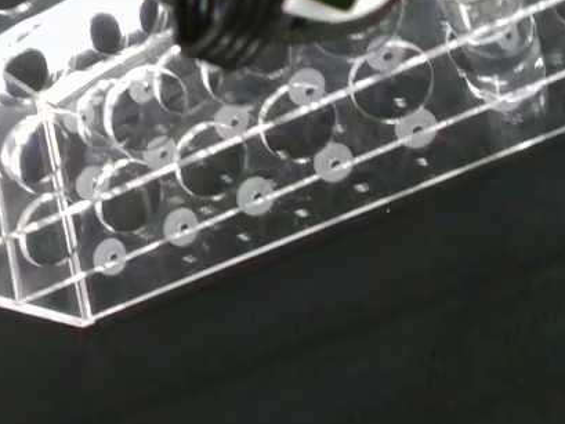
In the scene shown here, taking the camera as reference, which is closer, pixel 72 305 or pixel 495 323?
pixel 495 323

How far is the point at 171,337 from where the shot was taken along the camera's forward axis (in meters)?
0.238

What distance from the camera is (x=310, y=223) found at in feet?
0.764

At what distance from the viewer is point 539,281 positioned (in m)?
0.210

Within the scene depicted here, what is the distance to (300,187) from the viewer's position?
236 mm

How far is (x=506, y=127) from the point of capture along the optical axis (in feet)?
0.731

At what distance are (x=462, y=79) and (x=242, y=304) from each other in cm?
8.5

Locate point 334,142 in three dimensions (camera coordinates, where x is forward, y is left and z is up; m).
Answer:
(0.233, -0.015, 0.019)

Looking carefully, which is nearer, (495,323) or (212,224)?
(495,323)

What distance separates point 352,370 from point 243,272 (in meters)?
0.041

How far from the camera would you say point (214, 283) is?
0.238 metres

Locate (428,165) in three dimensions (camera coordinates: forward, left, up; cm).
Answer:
(22.7, -3.9, 1.3)

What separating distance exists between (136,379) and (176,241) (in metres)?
0.040

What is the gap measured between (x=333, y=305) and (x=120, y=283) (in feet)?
0.208

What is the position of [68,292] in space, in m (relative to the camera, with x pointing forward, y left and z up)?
(0.236, 0.060, -0.023)

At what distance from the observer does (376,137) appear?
0.758 ft

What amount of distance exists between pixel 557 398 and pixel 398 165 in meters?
0.070

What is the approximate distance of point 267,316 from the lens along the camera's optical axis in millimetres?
230

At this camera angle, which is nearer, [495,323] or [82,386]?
[495,323]

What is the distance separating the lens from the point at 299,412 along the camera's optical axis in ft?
0.722
